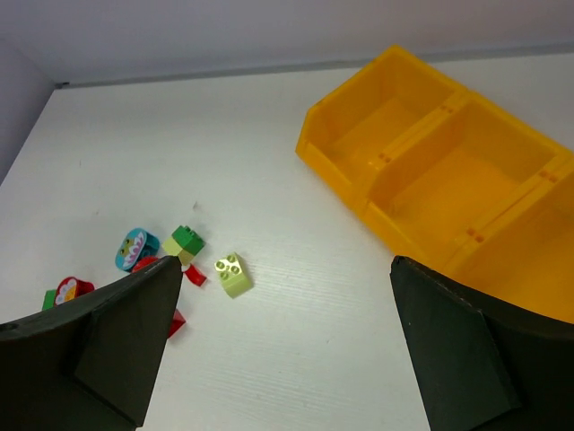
Is the straight-line separation between the small green plastic brick seen at (236, 283) and the gripper's fingertips at most 18 inches?
Answer:
yes
To reach the orange-yellow plastic tray seen at (451, 180), which vertical direction in the picture must the small green plastic brick seen at (236, 283) travel?
Answer:
up
Need to move the gripper toward the orange-yellow plastic tray seen at (451, 180) — which way sideways should it go?
Answer:
right
